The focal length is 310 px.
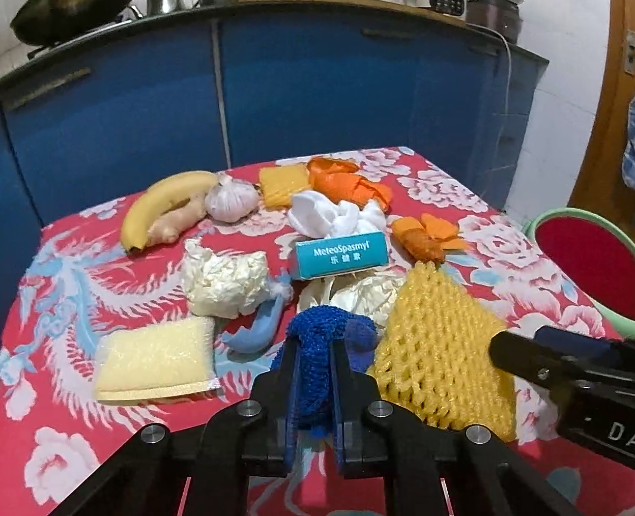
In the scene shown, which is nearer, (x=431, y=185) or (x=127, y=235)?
(x=127, y=235)

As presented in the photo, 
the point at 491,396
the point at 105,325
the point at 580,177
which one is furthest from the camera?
the point at 580,177

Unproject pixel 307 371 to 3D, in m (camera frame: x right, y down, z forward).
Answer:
(-0.004, 0.040, 0.106)

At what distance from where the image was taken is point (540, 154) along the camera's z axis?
3.465 feet

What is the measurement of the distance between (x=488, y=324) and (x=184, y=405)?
0.602 ft

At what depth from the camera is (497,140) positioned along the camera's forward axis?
0.976 meters

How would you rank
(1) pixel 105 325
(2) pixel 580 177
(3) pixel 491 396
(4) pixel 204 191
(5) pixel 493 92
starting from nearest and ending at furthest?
(3) pixel 491 396
(1) pixel 105 325
(4) pixel 204 191
(5) pixel 493 92
(2) pixel 580 177

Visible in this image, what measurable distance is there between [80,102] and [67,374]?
416mm

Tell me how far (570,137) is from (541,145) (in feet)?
0.496

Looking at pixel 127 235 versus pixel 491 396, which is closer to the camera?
pixel 491 396

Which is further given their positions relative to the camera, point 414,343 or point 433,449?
point 414,343

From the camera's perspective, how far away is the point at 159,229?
0.272 m

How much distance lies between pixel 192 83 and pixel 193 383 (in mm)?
469

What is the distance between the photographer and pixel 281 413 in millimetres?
76

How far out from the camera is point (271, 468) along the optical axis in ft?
0.203

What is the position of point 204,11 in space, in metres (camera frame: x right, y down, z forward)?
(-0.174, -0.384, 0.353)

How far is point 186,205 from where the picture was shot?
30.7 cm

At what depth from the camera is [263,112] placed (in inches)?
20.83

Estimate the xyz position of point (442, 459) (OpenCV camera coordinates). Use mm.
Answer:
(31, 49, 61)

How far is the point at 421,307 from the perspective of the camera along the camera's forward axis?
138 mm

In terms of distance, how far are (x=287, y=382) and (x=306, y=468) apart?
8.9 centimetres

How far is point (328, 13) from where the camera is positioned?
18.02 inches

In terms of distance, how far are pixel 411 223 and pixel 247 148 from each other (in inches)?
15.90
